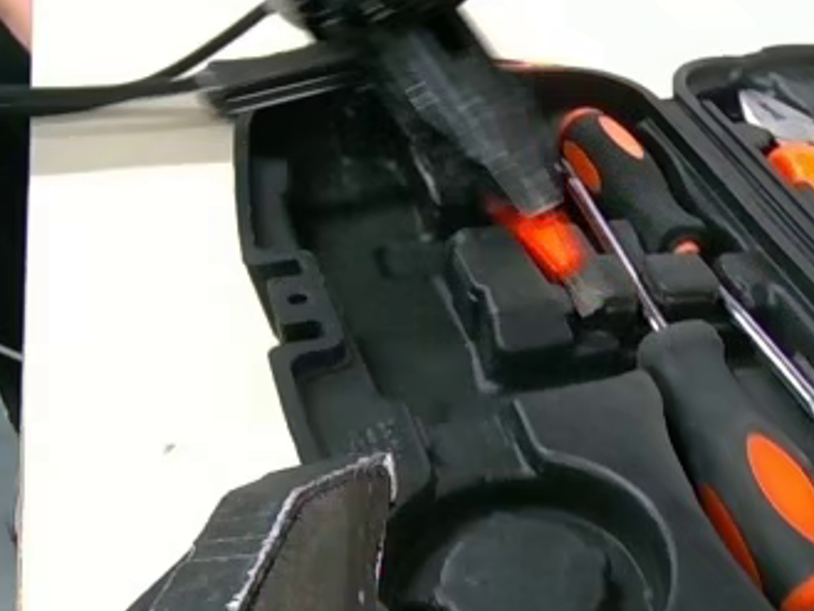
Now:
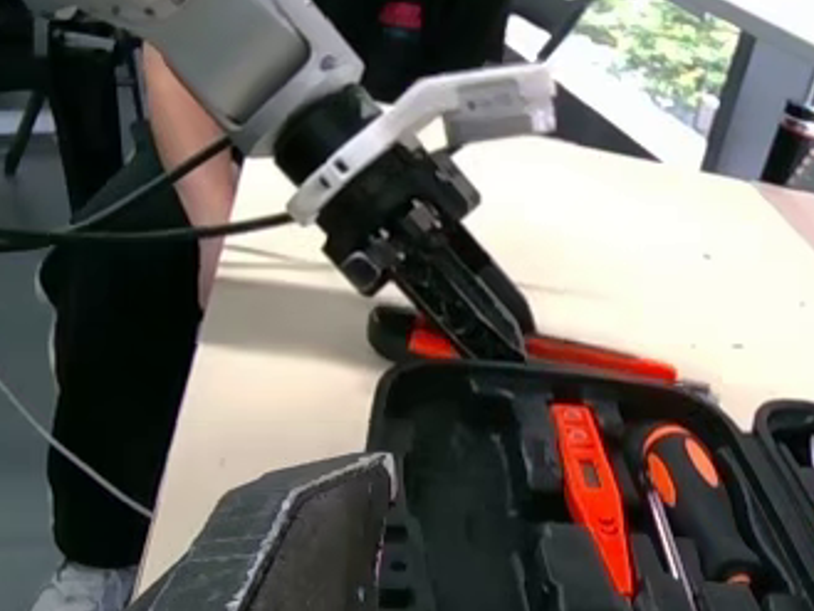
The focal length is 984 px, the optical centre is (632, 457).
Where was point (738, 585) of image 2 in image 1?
[685, 254]
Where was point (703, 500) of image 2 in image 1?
[631, 176]
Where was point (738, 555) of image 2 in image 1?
[679, 223]
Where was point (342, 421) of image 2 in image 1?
[215, 183]
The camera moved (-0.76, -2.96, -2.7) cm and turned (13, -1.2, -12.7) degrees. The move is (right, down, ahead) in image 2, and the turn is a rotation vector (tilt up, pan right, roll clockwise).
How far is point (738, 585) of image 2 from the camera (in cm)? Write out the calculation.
Match in image 1: (685, 254)
Lens distortion: small
With the camera's turn undone = (685, 254) rotated by (-13, 1.2, 12.7) degrees = (723, 497)
Shift in y = 497 - 585 = -88 px
Pixels from centre = 497 - 457 = 40 px
Depth = (focal length * move down - pixels from centre * move ahead) / shift = (984 * (-2.96) - 40 * (-2.7)) / (-88) = (-2912.64 - (-108)) / (-88) = -2804.64 / (-88) = 31.9 cm
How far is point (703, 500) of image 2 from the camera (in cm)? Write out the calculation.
Match in image 1: (631, 176)
Lens distortion: small
With the camera's turn undone = (631, 176) rotated by (-13, 1.2, 12.7) degrees = (687, 413)
Shift in y = 413 - 500 = -87 px
Pixels from centre = 413 - 457 = -44 px
Depth = (focal length * move down - pixels from centre * move ahead) / shift = (984 * (-2.96) - (-44) * (-2.7)) / (-87) = (-2912.64 - 118.8) / (-87) = -3031.44 / (-87) = 34.8 cm
